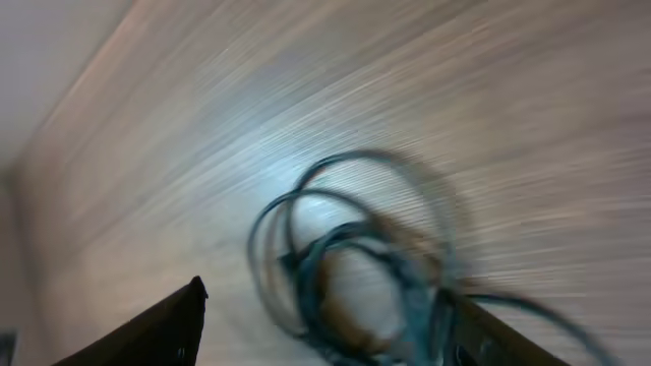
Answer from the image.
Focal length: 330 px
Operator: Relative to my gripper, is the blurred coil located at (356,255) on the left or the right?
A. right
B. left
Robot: A
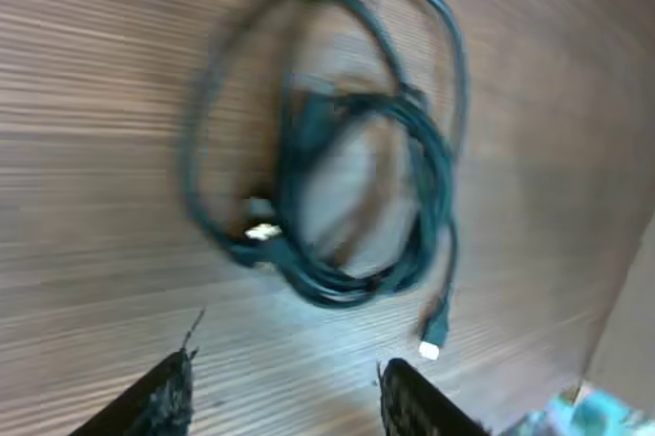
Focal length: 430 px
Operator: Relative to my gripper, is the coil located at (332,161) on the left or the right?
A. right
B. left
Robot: A
